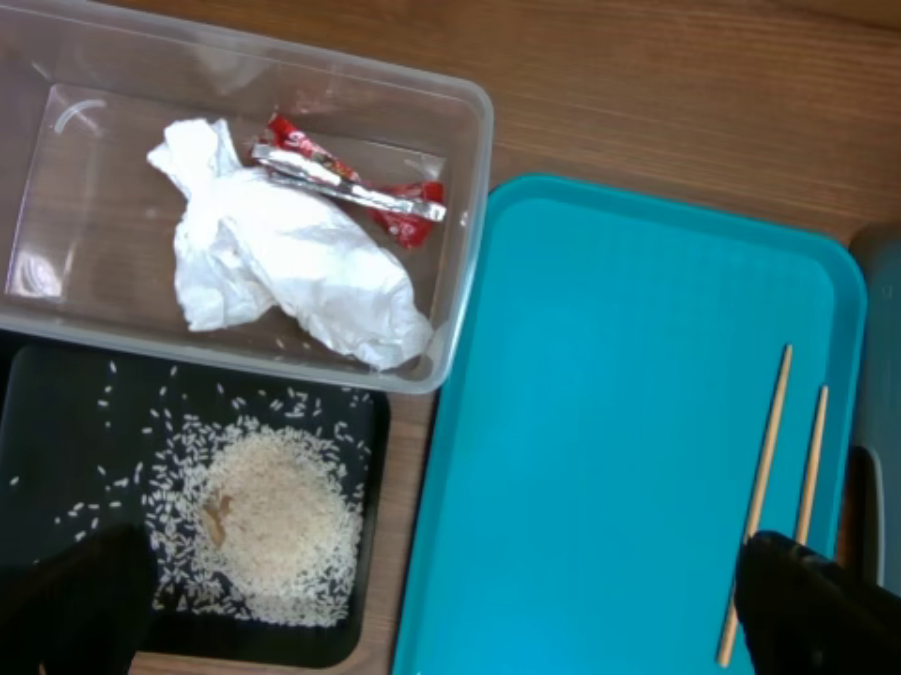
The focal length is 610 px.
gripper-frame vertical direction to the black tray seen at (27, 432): Down.
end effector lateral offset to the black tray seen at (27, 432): 28.5 centimeters left.
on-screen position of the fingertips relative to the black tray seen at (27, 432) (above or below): Below.
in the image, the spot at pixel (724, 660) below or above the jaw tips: Below.
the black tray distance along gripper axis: 26.6 centimeters.
